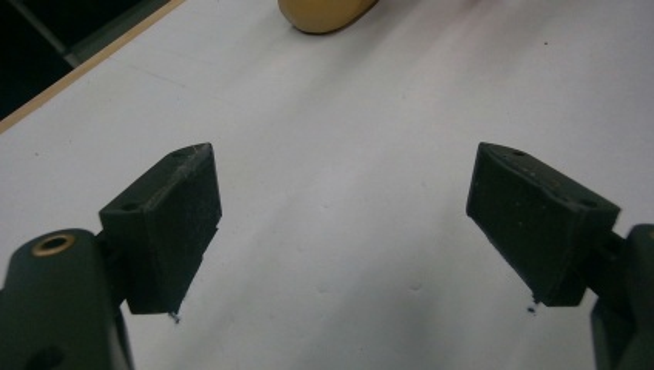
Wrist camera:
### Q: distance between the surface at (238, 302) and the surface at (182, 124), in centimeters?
approx 14.5 centimeters

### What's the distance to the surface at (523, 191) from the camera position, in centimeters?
That's 8.1 centimeters.

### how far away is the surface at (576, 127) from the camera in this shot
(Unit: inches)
It's roughly 5.7 inches from the lens.

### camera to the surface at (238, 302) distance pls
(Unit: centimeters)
Its depth is about 14.0 centimeters.

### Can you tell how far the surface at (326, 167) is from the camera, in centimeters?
That's 17.2 centimeters.

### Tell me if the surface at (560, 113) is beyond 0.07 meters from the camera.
Yes.

